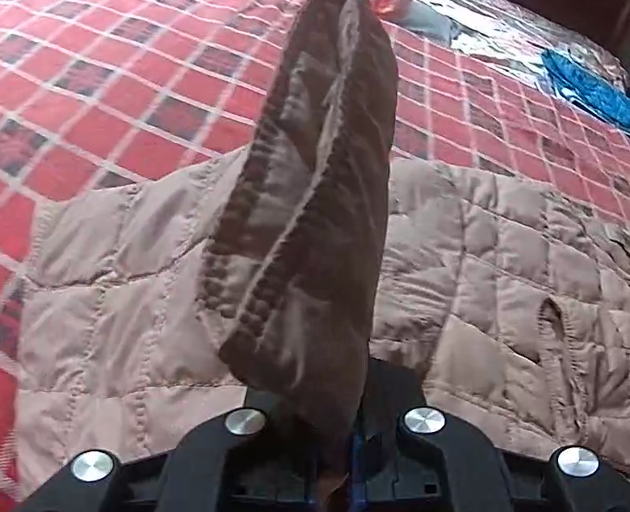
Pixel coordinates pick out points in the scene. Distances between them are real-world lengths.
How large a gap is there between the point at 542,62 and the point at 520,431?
1764 millimetres

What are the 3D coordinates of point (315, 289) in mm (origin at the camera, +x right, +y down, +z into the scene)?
(0, 6, 85)

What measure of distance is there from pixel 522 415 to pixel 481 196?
18.7 centimetres

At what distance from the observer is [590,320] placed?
0.28 metres

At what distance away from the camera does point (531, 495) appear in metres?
0.07

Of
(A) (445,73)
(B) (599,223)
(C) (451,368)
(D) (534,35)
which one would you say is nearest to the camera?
(C) (451,368)

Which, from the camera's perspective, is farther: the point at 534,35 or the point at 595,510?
the point at 534,35

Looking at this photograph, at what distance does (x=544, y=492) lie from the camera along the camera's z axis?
2.74 inches

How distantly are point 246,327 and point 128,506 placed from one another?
0.04 metres

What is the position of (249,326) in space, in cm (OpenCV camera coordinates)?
(-1.1, 1.2, 8.0)

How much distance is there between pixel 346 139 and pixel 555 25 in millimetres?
2538

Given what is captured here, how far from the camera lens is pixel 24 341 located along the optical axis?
0.693ft

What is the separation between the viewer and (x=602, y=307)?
0.948 ft

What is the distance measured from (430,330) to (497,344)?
4.0cm

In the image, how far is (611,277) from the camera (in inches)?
12.70

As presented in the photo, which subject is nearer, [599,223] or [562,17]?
[599,223]

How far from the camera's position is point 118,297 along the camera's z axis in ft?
0.72

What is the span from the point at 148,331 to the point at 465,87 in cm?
46.9

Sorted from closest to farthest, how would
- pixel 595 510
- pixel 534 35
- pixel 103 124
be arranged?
pixel 595 510 < pixel 103 124 < pixel 534 35

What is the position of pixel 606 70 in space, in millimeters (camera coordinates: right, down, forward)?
(1378, -834, 1902)

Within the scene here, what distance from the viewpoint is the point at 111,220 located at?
0.830ft

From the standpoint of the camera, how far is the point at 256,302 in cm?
8.1

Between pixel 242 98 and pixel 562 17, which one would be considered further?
pixel 562 17
